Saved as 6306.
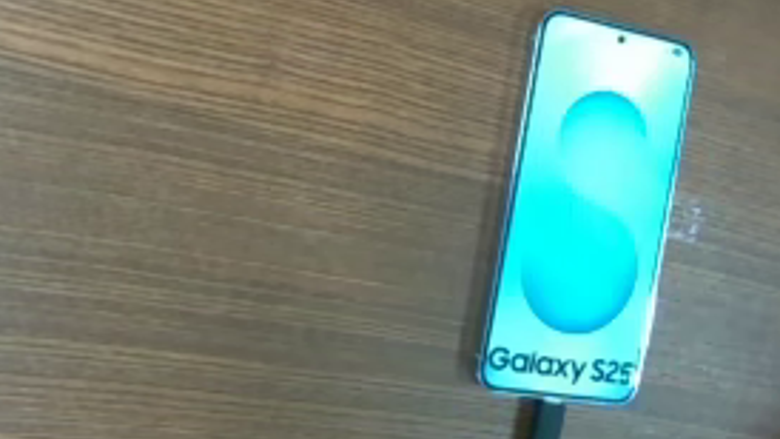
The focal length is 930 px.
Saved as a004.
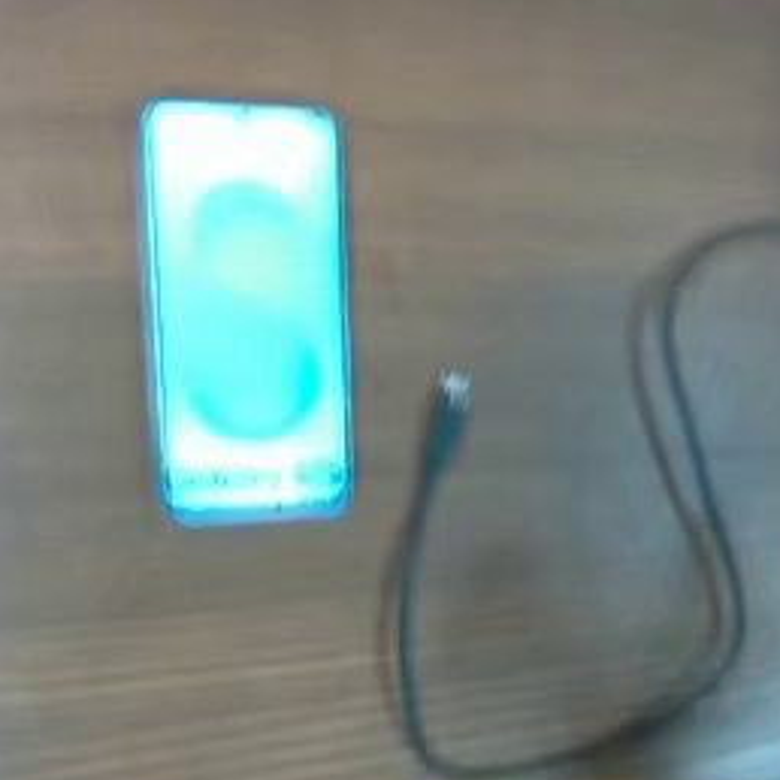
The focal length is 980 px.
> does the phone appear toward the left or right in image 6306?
right
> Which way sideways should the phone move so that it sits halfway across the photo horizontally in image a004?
right
